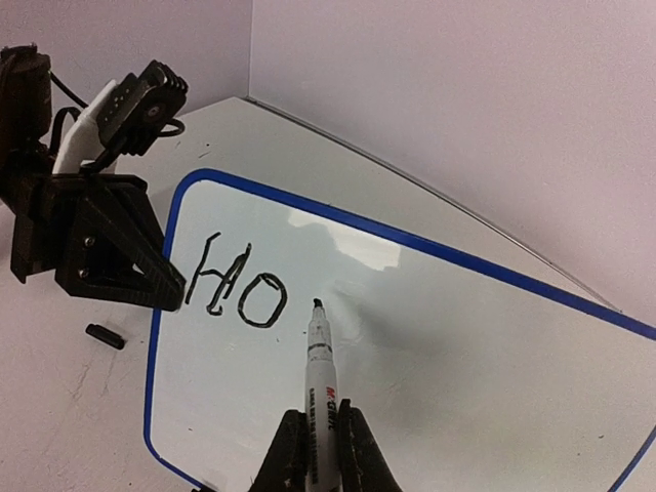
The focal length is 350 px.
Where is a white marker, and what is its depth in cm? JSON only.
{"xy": [319, 379], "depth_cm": 10.4}
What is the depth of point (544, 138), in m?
0.402
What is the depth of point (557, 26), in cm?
30.5
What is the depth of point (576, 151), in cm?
37.6
